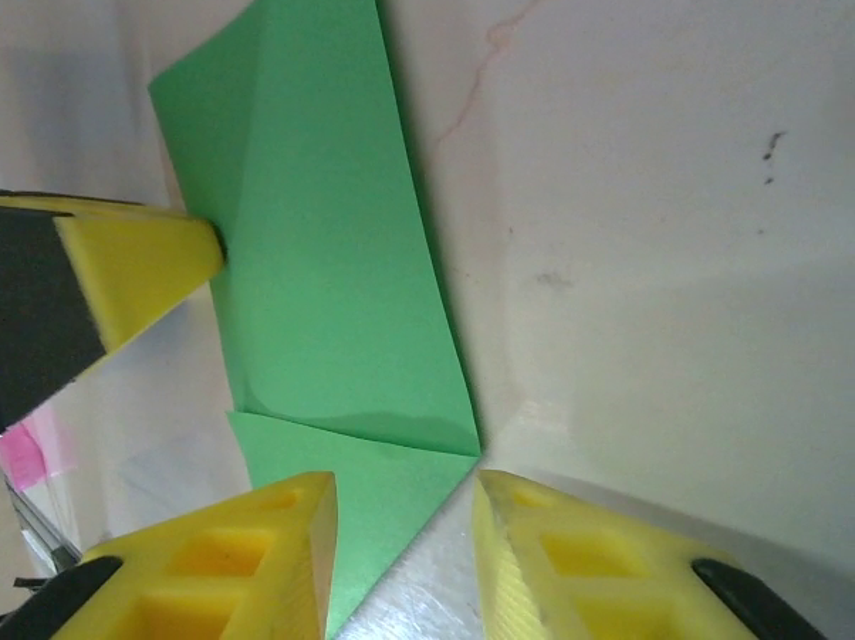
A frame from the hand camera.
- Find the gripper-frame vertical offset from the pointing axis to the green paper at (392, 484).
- down by 3 centimetres
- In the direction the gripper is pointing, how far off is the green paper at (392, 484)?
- 3 centimetres
